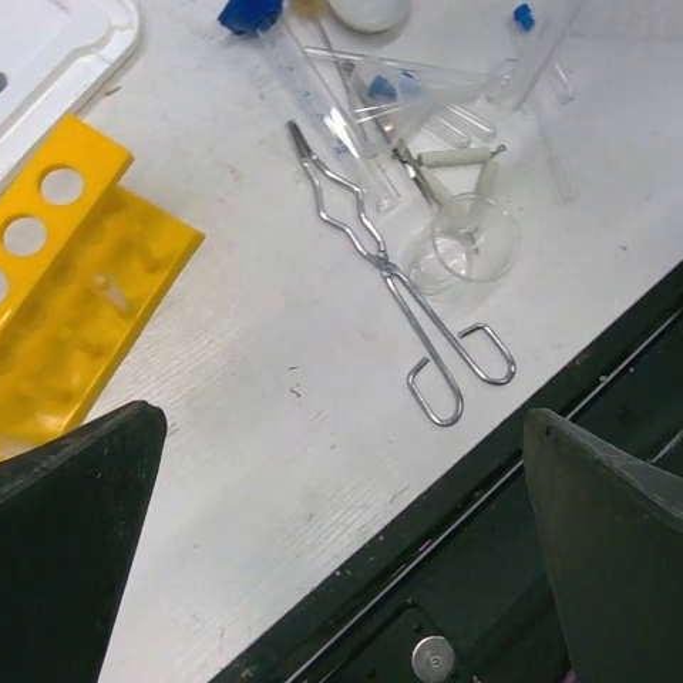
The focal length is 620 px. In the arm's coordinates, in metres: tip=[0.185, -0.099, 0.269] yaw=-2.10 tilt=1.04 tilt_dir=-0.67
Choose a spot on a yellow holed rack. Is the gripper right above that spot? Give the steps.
Yellow holed rack: pixel (69, 326)
Spot straight below the gripper: (263, 428)
Offset right in the image ≈ -0.122 m
Offset up in the image ≈ 0.061 m
Image right, in the arm's axes = (cos(yaw), sin(yaw)) = (cos(-2.10), sin(-2.10)) = (-0.505, -0.863)
Image up, in the arm's axes = (-sin(yaw), cos(yaw)) = (0.863, -0.505)
Move = offset right × image right + offset up × image up = -0.122 × (-0.505, -0.863) + 0.061 × (0.863, -0.505) = (0.114, 0.074) m
New position = tip + move = (0.185, -0.099) + (0.114, 0.074) = (0.299, -0.025) m
Length of the move = √(0.114² + 0.074²) = 0.136 m
Lined up (within 0.02 m)? 0.136 ≥ 0.02, so no
